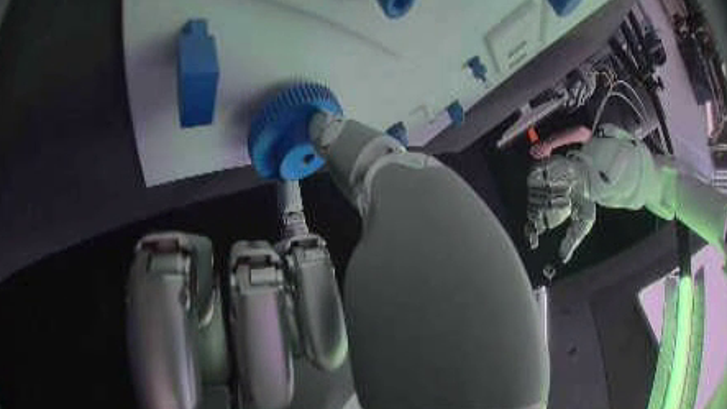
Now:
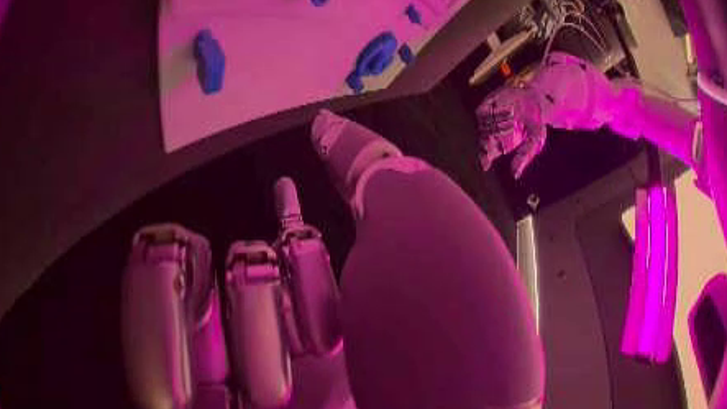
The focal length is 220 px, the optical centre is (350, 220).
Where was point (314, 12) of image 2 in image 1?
[376, 28]
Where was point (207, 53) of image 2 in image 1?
[192, 59]
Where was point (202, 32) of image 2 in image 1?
[193, 22]
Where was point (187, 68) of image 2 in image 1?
[164, 81]
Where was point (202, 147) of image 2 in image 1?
[200, 184]
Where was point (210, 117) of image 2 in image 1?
[209, 153]
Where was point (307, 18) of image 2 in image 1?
[362, 38]
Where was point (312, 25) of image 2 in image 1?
[365, 52]
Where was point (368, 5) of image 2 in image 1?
[437, 44]
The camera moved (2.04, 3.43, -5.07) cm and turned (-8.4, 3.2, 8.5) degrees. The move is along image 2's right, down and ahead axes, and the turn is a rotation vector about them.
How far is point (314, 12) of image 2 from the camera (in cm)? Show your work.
Same point in image 1: (376, 28)
Lens distortion: too large to triangulate
Depth ≈ 13.1 cm
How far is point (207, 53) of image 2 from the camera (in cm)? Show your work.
Same point in image 1: (192, 59)
Lens distortion: too large to triangulate
Depth ≈ 9.0 cm
